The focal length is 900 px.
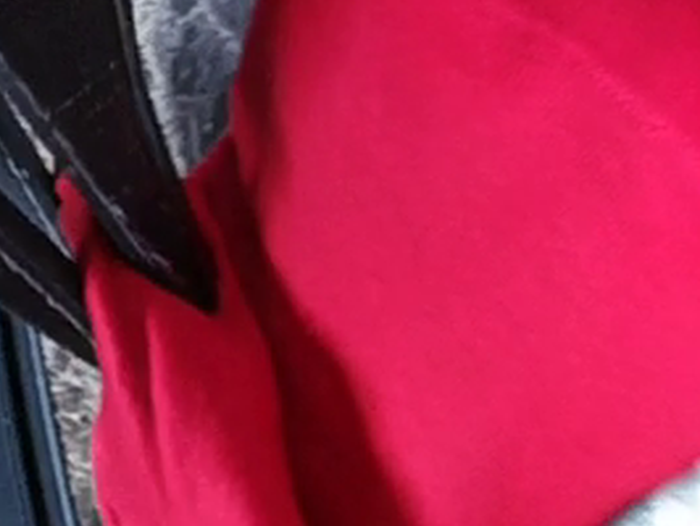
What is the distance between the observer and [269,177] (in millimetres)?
125

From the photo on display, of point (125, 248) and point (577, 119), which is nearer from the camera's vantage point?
point (577, 119)

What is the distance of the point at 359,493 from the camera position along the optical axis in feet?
0.365

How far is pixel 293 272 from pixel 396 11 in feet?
0.122

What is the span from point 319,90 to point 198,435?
0.047 metres

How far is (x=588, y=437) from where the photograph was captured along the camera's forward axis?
94mm

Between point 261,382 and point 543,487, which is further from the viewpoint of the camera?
point 261,382

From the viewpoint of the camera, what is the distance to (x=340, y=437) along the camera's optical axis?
114 mm

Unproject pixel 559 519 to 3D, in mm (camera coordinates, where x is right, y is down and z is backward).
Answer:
(23, 28, -95)

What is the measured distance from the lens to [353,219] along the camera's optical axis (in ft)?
0.378

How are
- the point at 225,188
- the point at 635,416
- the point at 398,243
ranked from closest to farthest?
the point at 635,416 → the point at 398,243 → the point at 225,188

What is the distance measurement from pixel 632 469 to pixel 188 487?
5.3cm

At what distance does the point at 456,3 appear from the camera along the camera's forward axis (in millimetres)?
103

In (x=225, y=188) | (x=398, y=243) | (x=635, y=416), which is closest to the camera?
(x=635, y=416)

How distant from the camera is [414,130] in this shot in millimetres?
109

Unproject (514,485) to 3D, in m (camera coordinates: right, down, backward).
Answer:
(0.019, 0.025, -0.099)

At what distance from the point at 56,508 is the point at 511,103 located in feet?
0.416

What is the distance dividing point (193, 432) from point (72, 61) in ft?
0.153

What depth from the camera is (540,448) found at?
98mm

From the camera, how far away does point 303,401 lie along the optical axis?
0.389ft

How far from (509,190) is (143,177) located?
0.142ft

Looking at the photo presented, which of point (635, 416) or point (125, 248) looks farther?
point (125, 248)

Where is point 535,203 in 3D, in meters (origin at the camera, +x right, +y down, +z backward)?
(0.021, -0.007, -0.099)
